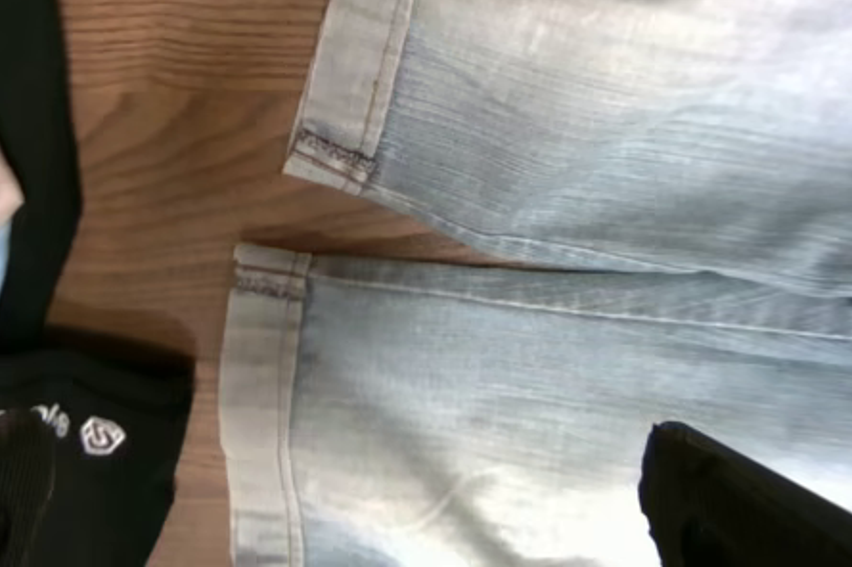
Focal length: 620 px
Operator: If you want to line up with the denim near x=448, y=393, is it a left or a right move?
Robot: right
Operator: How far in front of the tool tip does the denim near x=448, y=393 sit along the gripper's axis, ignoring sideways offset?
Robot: 6.4 in
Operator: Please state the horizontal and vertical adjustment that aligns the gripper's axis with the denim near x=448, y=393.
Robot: right: 1.9 in, down: 5.2 in
